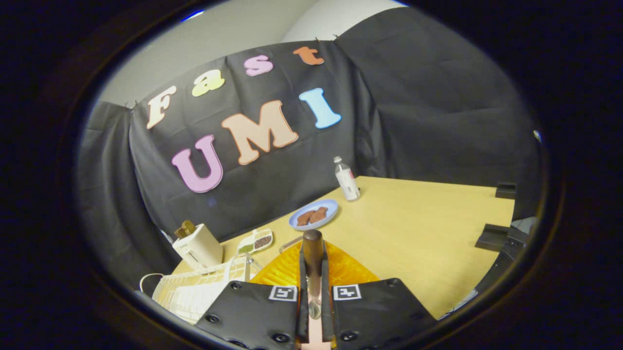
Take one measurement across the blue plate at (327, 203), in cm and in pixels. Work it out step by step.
Physical size ~ 20.8 cm
Opposite edges: (290, 225), (338, 206)
Size in the image = sqrt((338 - 290)**2 + (225 - 206)**2) = 52 px
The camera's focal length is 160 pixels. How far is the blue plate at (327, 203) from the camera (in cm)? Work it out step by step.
Distance = focal length * physical size / size in the image = 160 * 20.8 / 52 = 64.0 cm
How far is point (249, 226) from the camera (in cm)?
85.8
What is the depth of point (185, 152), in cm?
68.0
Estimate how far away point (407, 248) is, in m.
0.263
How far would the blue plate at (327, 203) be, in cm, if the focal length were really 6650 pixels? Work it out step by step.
Distance = focal length * physical size / size in the image = 6650 * 20.8 / 52 = 2660.0 cm
